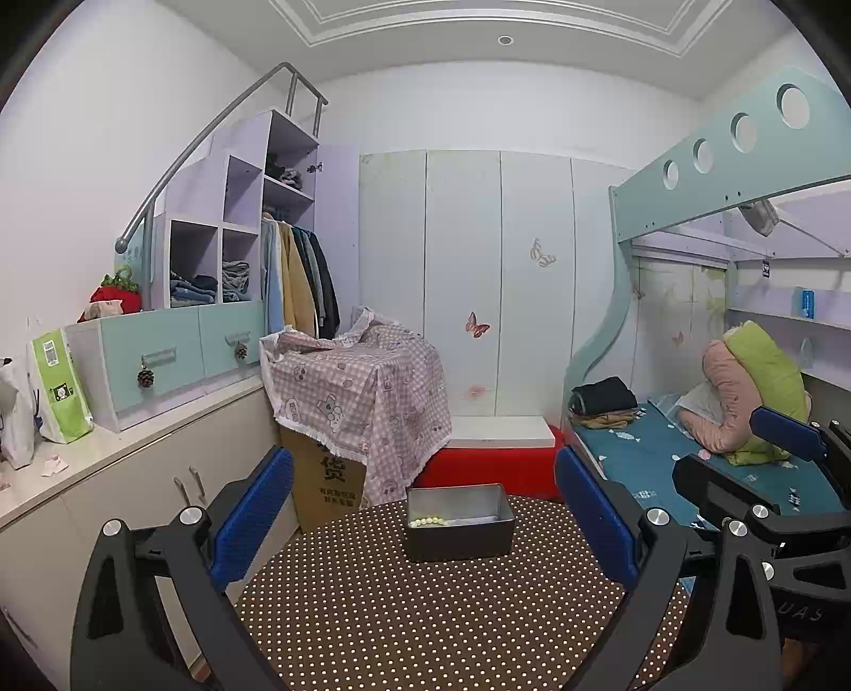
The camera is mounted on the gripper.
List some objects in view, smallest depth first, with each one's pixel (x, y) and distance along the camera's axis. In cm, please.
- gray rectangular box: [480, 520]; 47.4 cm
- black folded clothing: [201, 281]; 91.2 cm
- pink plaid cloth: [374, 394]; 102.1 cm
- brown cardboard box: [327, 487]; 116.9 cm
- tan hanging jacket: [298, 303]; 133.2 cm
- black folded clothing: [610, 394]; 143.4 cm

